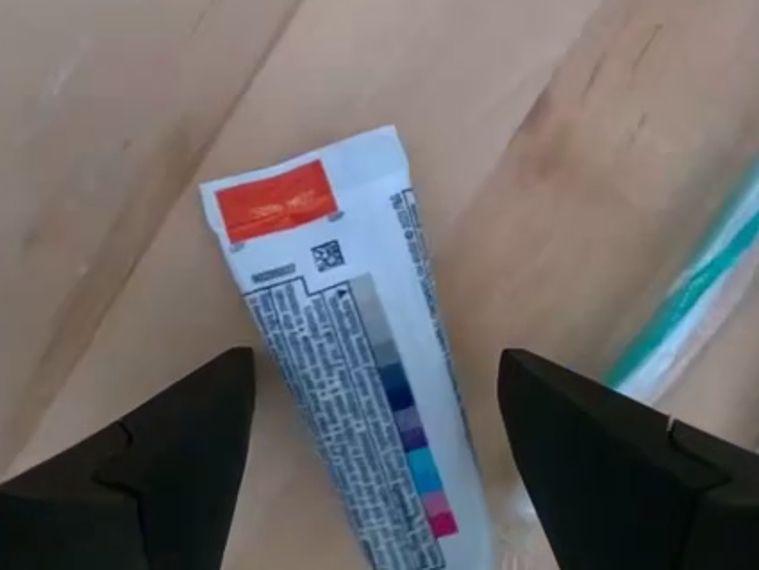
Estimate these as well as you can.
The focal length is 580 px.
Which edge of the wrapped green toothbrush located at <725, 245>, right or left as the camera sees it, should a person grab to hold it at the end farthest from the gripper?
right
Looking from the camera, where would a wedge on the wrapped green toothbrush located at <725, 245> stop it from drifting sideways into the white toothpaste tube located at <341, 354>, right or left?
left
